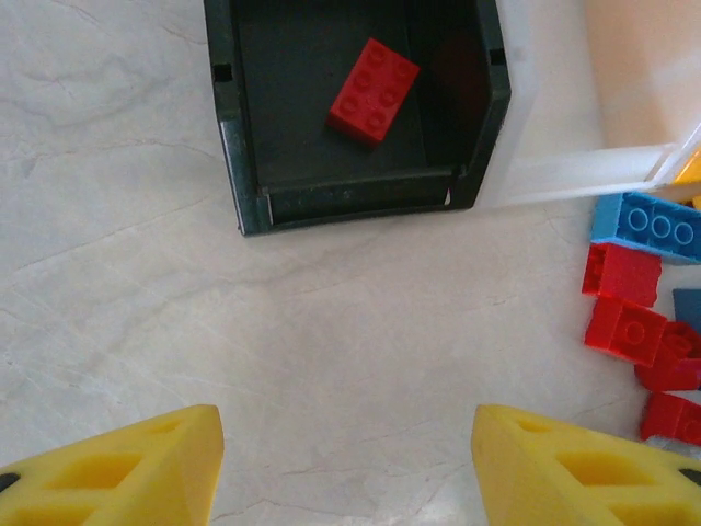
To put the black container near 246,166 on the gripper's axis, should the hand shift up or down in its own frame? Up
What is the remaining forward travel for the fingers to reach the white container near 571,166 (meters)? Around 0.155 meters
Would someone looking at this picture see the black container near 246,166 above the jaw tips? Yes
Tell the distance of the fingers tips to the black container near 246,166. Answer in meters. Around 0.122 meters
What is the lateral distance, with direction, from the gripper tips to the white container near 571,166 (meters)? Right 0.118 meters
